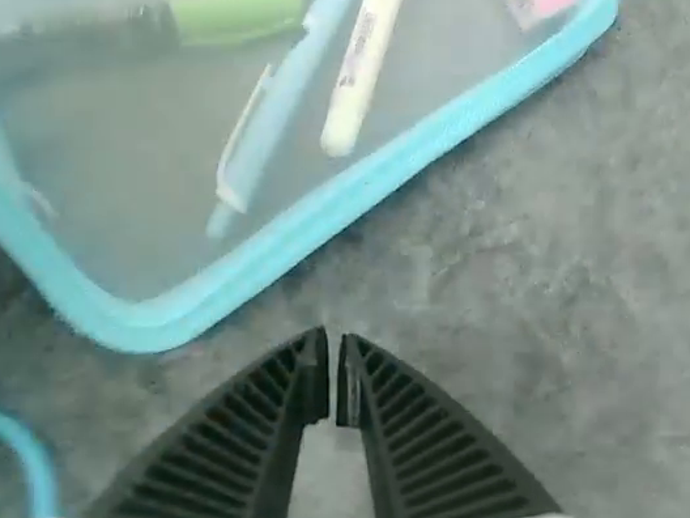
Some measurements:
(1) What is the distance between the camera and the spot at pixel [307, 508] in inches?
Solution: 7.3in
(2) Find the distance between the spot at pixel [177, 55] and the camera. I need it in inches.
Solution: 7.7in
(3) Estimate depth: the spot at pixel [98, 120]. I need it in inches.
Solution: 7.5in
(4) Depth of the spot at pixel [678, 491] from the viewer in inches?
Solution: 8.1in
(5) what is distance of the spot at pixel [570, 474] to the camera
I need it in inches.
Solution: 7.9in
(6) The spot at pixel [307, 508] and the spot at pixel [98, 120]: distance in inches?
Solution: 5.4in
